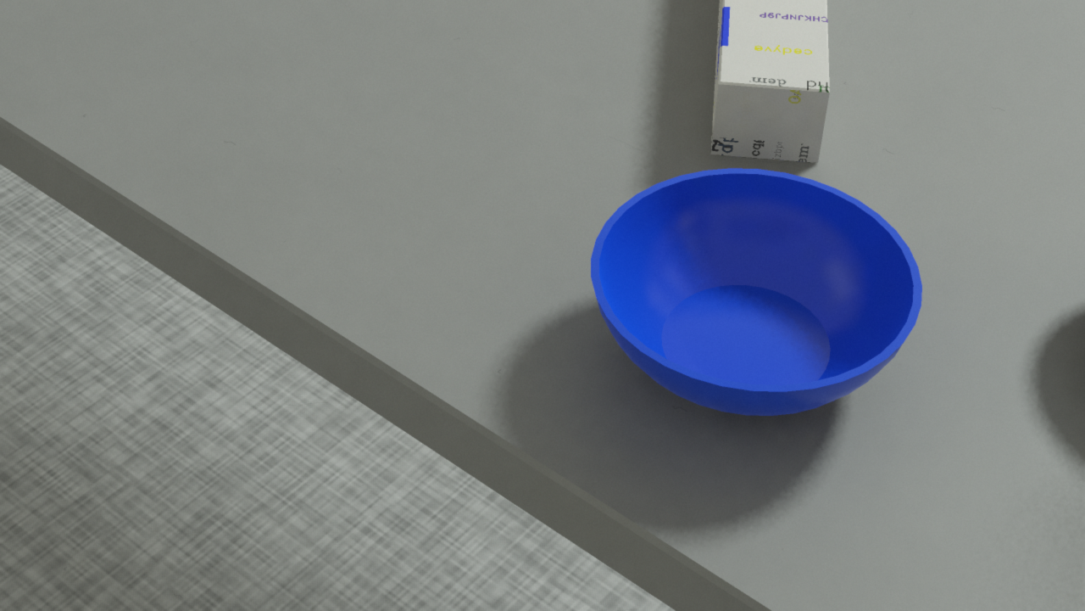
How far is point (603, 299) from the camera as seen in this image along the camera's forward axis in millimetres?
568

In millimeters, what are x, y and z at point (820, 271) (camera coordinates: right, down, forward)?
(104, -13, 618)

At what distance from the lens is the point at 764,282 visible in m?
0.62

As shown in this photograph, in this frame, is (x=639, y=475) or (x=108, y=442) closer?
(x=639, y=475)

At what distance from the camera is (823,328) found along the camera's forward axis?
1.998ft

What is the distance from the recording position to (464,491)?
5.104 ft

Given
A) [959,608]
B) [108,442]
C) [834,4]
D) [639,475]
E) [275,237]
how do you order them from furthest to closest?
[108,442], [834,4], [275,237], [639,475], [959,608]

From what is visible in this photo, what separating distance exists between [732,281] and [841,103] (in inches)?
5.28

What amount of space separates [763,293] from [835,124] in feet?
0.39

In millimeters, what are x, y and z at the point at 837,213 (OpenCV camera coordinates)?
(109, -34, 613)

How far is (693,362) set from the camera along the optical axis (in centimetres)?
59.5

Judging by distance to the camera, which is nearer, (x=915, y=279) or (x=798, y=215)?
(x=915, y=279)

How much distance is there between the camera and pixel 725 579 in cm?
53.0

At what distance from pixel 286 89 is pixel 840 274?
10.20 inches

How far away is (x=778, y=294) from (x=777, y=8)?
0.15m

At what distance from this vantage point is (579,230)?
653 mm

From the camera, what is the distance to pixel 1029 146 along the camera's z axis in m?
0.70
